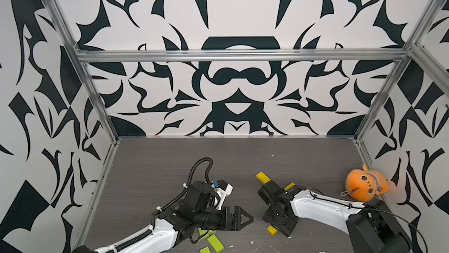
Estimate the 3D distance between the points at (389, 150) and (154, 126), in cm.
103.2
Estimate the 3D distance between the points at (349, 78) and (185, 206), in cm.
84.6
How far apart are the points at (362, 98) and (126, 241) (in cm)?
107.6
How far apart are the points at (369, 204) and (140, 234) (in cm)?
46.8
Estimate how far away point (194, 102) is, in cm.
112.4
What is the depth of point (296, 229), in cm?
94.5
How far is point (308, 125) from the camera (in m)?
1.231
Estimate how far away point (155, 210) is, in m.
0.656
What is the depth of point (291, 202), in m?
0.664
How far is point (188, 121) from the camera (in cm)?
121.0
